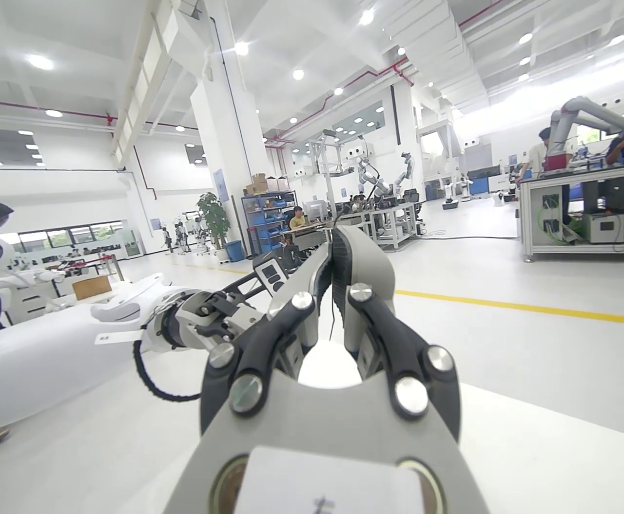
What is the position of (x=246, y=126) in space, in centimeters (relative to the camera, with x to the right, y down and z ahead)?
(-201.1, -273.5, 520.3)

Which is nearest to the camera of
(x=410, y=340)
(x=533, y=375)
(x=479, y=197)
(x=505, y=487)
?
(x=410, y=340)

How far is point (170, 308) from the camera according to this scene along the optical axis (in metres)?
0.252

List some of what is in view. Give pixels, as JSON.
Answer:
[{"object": "zip tie", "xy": [332, 302]}]

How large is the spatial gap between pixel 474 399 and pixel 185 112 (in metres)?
8.750

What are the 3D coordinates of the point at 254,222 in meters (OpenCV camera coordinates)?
(-1.811, -0.423, 5.183)

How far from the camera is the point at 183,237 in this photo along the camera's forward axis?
22.699 feet

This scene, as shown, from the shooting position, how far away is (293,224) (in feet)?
15.182

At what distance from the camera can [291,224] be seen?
182.03 inches

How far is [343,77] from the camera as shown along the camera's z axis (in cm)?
621.2

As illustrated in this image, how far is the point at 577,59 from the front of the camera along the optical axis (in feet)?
17.178

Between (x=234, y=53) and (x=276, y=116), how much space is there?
7.043 feet

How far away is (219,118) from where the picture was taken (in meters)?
4.762

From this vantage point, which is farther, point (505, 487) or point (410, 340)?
point (505, 487)

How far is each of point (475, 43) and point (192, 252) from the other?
972.6cm

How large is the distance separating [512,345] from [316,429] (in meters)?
1.876

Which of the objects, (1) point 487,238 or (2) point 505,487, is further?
(1) point 487,238

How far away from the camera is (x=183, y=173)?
732.7cm
